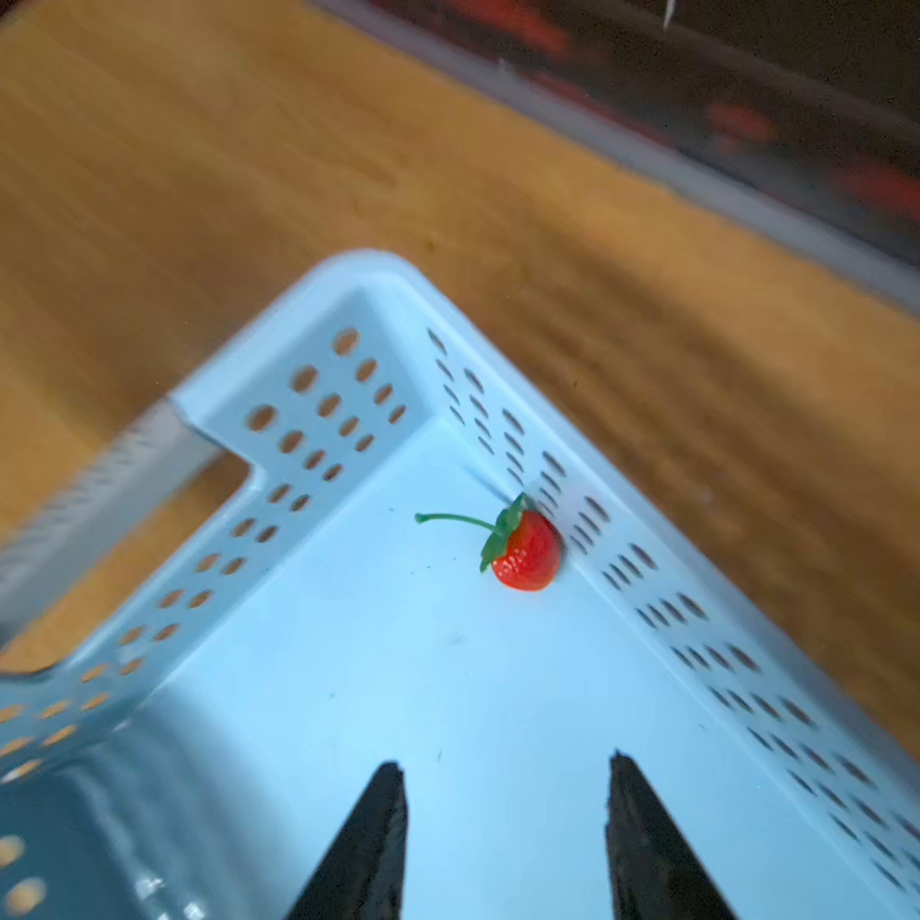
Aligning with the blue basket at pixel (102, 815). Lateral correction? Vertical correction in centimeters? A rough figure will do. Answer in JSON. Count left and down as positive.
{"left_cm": 14, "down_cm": 10}
